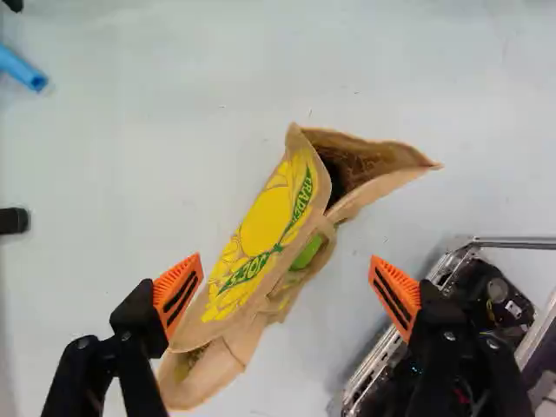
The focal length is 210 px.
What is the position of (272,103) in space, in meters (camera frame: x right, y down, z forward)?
(-0.040, -0.333, 0.609)

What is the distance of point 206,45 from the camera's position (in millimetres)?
615

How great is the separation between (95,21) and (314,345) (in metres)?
1.154

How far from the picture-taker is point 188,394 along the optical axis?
259 millimetres

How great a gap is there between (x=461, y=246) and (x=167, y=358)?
0.645m

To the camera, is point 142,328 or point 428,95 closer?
point 142,328

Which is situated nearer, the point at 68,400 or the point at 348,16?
the point at 68,400

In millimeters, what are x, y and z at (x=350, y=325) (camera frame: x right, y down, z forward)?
(177, 297, 567)

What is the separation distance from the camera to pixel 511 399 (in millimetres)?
76

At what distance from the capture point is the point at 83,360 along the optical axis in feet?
0.301

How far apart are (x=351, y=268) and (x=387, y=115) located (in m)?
0.470

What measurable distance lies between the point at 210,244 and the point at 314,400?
1.636 ft

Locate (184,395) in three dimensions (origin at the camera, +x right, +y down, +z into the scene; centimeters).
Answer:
(-12.8, 22.5, 25.7)

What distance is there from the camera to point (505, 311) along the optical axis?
44.4 centimetres

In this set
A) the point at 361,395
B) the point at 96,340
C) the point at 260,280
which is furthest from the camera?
the point at 361,395

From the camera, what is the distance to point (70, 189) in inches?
21.67

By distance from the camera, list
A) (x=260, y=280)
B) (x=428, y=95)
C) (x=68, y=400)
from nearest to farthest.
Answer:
(x=68, y=400), (x=260, y=280), (x=428, y=95)

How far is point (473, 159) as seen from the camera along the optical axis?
62.9 centimetres

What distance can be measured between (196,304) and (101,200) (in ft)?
1.368

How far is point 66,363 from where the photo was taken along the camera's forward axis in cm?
9.0

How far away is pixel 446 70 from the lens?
2.136 ft

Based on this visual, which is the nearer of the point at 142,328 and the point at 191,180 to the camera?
the point at 142,328

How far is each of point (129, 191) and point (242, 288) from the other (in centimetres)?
45.6
